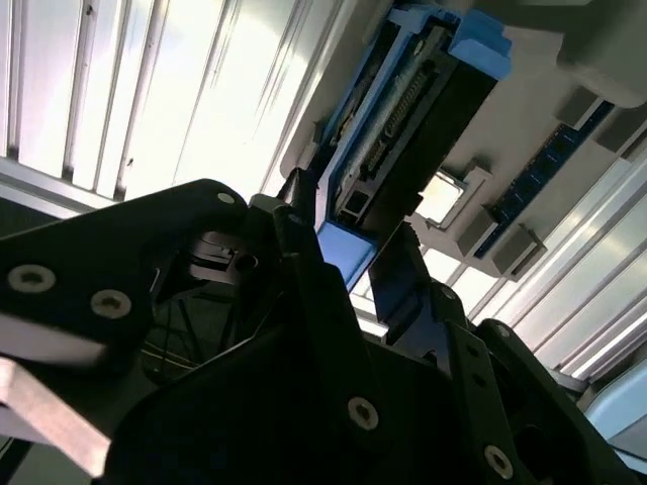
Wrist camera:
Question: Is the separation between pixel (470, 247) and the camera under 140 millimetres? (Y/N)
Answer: N

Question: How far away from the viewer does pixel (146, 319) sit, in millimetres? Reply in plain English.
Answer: The camera is separated from pixel (146, 319) by 65 millimetres.

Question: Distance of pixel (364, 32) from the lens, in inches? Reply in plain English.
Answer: Measured from the camera, pixel (364, 32) is 9.6 inches away.

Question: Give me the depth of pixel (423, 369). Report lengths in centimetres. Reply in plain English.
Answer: The distance between the lens and pixel (423, 369) is 8.8 centimetres.

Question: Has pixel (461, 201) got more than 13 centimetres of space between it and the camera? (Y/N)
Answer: Y

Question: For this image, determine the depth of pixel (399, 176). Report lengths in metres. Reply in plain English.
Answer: The depth of pixel (399, 176) is 0.134 metres.

